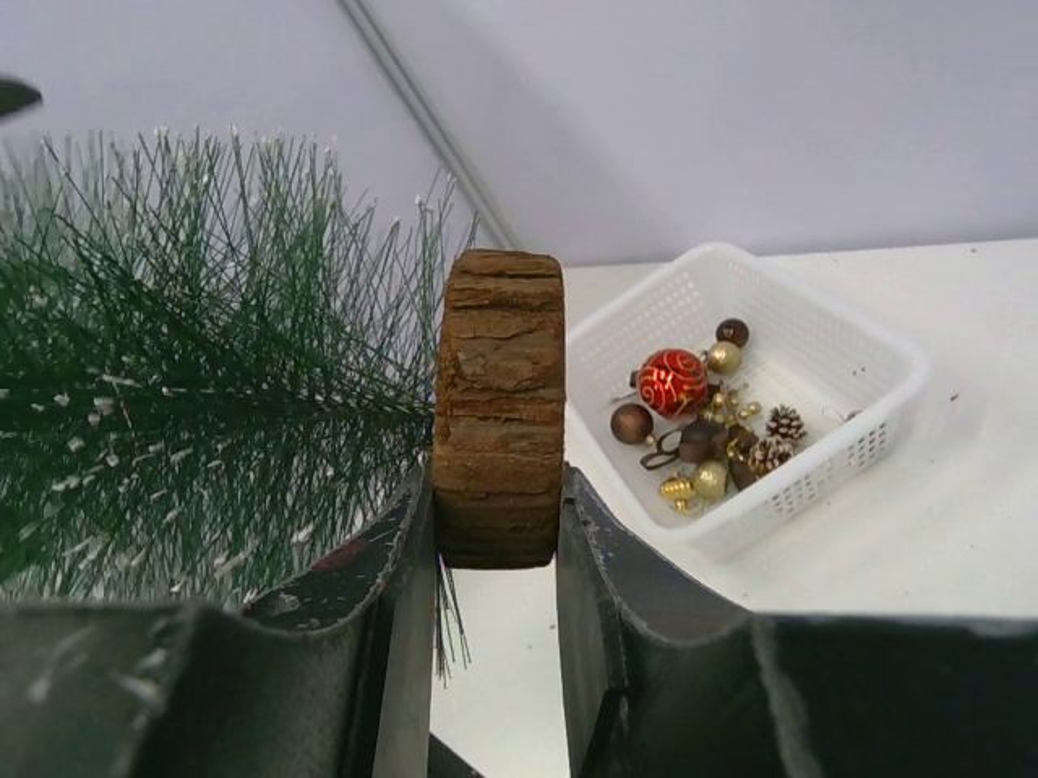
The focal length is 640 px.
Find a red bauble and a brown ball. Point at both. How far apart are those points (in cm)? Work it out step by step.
Red bauble: pixel (672, 384), depth ≈ 67.2 cm
Brown ball: pixel (633, 420), depth ≈ 69.8 cm
Difference in the image plane ≈ 5.3 cm
Depth difference = 69.8 − 67.2 = 2.6 cm
Distance = √(difference in the image plane² + depth difference²) = √(5.3² + 2.6²) = 5.9 cm
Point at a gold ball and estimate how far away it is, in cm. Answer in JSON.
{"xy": [725, 355], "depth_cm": 70.4}
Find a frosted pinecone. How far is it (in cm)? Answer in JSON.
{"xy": [784, 425], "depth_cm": 59.6}
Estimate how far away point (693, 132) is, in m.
0.784
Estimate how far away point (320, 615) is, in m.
0.068
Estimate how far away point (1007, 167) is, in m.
0.617
